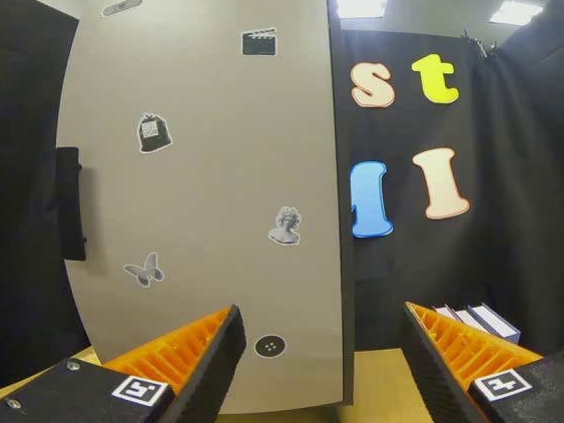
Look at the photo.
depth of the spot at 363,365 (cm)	74.2
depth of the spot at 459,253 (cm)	100.6
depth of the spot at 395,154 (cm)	110.2
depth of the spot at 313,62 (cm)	33.9
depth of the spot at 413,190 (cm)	106.9
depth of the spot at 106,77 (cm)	30.6
